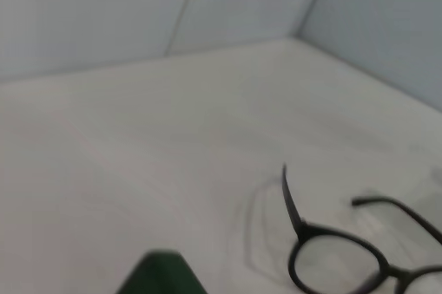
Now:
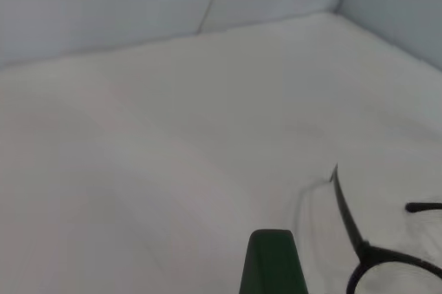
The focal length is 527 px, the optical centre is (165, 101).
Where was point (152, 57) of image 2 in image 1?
[122, 76]
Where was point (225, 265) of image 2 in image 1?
[184, 247]
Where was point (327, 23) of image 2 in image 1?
[287, 46]
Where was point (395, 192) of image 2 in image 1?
[341, 189]
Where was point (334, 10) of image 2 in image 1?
[295, 35]
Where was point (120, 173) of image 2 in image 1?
[91, 173]
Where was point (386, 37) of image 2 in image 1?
[342, 58]
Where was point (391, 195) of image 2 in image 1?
[337, 191]
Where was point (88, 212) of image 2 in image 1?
[62, 204]
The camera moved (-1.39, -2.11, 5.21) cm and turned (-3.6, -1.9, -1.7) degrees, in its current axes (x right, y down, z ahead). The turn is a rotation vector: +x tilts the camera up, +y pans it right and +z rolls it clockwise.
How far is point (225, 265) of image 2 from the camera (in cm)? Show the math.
Same point in image 1: (184, 247)
Lens distortion: small
Without the rotation = (184, 247) rotated by (3.6, 1.9, 1.7) degrees = (197, 213)
Parallax in y = 213 - 265 = -52 px
Pixels from centre = 213 - 101 = 112 px
Depth = (focal length * move down - pixels from centre * move ahead) / parallax = (527 * (-2.11) - 112 * 5.21) / (-52) = (-1111.97 - 583.52) / (-52) = -1695.49 / (-52) = 32.6 cm
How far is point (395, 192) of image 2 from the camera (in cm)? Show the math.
Same point in image 1: (341, 189)
Lens distortion: small
Without the rotation = (341, 189) rotated by (3.6, 1.9, 1.7) degrees = (357, 162)
Parallax in x = 357 - 395 = -38 px
Pixels from centre = 357 - 165 = 192 px
Depth = (focal length * move right - pixels from centre * move ahead) / parallax = (527 * (-1.39) - 192 * 5.21) / (-38) = (-732.53 - 1000.32) / (-38) = -1732.85 / (-38) = 45.6 cm
